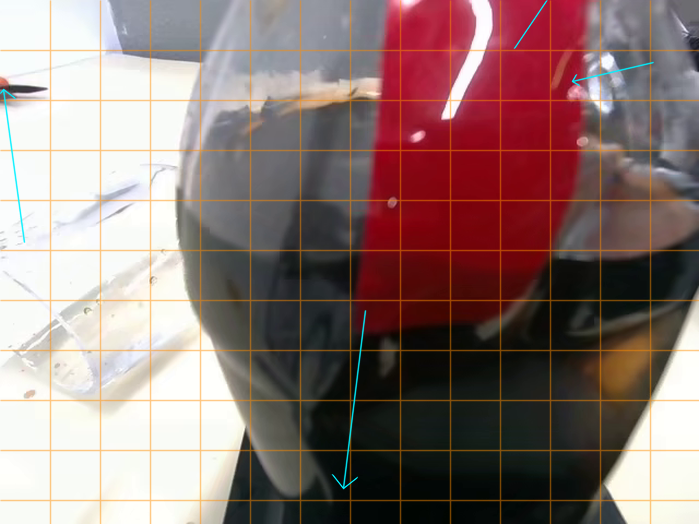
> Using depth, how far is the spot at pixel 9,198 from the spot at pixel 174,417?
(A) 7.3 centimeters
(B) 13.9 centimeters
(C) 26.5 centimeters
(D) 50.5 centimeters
C
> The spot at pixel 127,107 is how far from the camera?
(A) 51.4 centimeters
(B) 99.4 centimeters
A
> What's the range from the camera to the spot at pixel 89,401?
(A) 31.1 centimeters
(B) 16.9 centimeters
B
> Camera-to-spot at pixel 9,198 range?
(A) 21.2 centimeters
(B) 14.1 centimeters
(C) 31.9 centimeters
C
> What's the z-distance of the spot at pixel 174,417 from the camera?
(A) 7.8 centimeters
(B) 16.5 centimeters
B
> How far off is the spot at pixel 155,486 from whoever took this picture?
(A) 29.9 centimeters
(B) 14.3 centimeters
B
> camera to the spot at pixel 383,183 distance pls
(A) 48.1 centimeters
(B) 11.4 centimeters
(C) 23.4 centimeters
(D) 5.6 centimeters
B
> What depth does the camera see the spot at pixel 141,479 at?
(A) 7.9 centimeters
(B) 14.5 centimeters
B
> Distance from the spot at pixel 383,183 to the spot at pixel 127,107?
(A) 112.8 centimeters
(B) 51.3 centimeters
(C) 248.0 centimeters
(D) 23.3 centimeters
B
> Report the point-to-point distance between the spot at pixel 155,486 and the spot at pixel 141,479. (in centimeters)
0.6 centimeters
